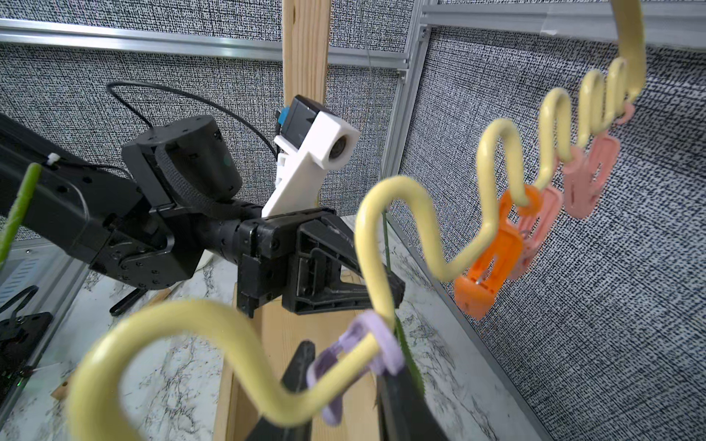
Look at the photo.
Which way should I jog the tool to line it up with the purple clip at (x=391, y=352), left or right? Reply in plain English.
Compared with the jaws, the purple clip at (x=391, y=352) is off to the right.
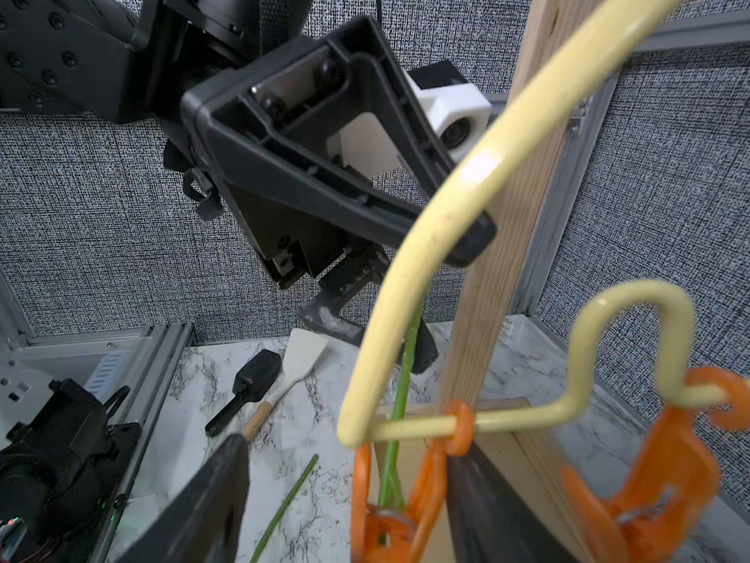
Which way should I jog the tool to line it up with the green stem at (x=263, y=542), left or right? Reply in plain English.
Compared with the jaws, the green stem at (x=263, y=542) is off to the left.
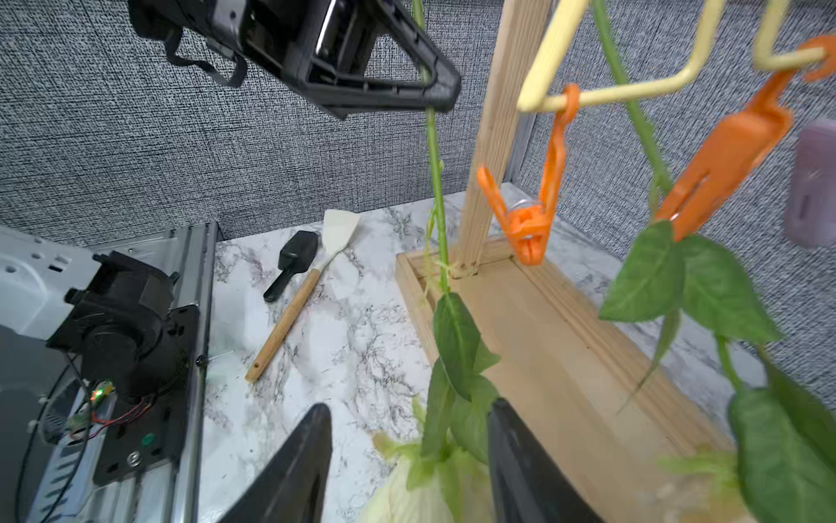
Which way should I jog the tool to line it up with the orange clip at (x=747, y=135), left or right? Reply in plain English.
Compared with the jaws, the orange clip at (x=747, y=135) is off to the right.
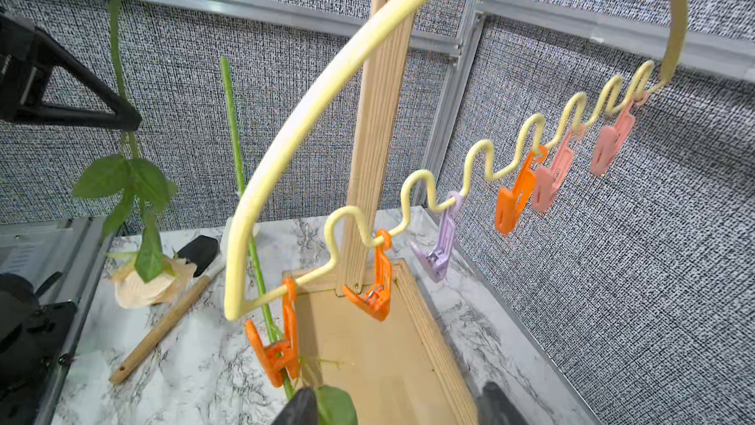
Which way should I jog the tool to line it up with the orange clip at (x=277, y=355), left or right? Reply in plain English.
Compared with the jaws, the orange clip at (x=277, y=355) is off to the left.
